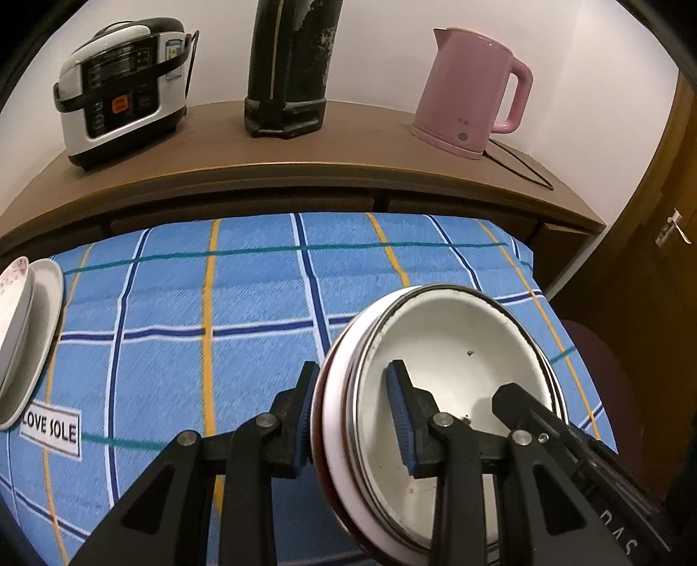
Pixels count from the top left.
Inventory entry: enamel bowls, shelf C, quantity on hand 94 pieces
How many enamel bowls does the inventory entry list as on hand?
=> The entry lists 94 pieces on hand.
Say the depth of the wooden counter at (304, 147). [meters] Tell me briefly.
=> About 0.268 meters from the camera.
Depth to pixel (384, 308), please. [meters] Tell me briefly.
=> Depth: 0.098 meters.
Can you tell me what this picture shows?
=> A black gripper holds its fingers around the edge of some stacked round dishes above a table with a blue plaid cloth, with a pink kettle and a rice cooker-like appliance on a brown counter behind.
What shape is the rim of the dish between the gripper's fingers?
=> Round, like a circle
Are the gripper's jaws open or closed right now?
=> The gripper is open, with its fingers apart around the rim of the stacked dishes.
